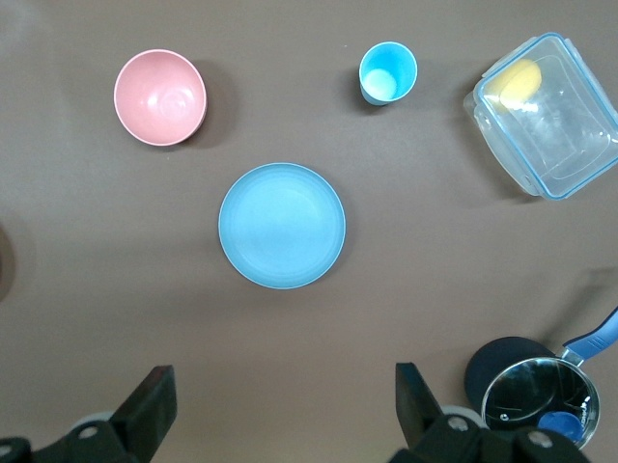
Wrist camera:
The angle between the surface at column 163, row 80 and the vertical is 55°.
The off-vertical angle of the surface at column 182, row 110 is 87°.
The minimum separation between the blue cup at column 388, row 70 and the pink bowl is 231 mm.
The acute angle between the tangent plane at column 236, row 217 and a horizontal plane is 20°.
